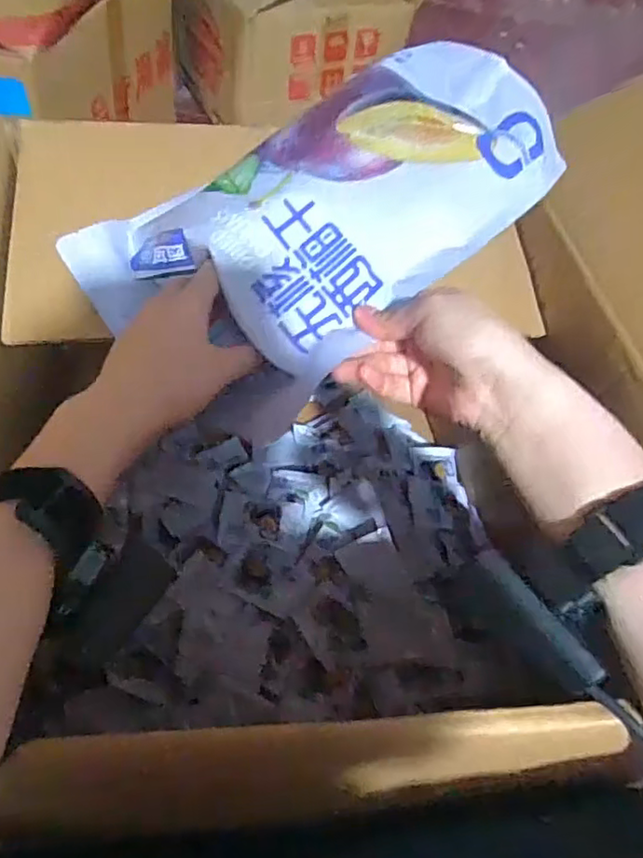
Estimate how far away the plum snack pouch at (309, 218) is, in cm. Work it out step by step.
Endpoints: (110, 331), (537, 93)
Physical size: about 34.2 cm
Size in pixels = sqrt((537 - 110)^2 + (331 - 93)^2) = 489 px
Focal length: about 610 px
Distance = focal length * physical size / size in pixels = 610 * 34.2 / 489 = 42.7 cm
